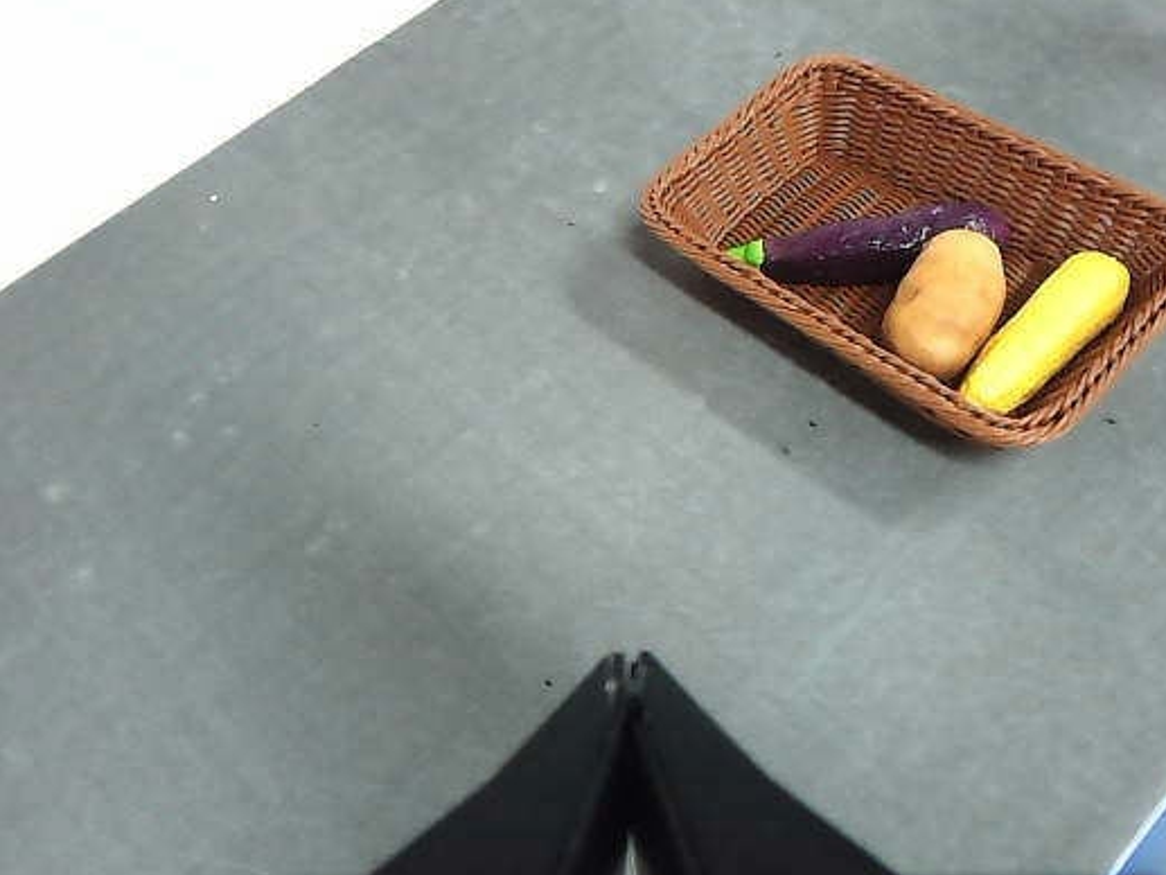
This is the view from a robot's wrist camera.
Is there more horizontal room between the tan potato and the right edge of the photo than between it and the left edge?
No.
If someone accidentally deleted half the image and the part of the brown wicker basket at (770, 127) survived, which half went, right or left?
Left.
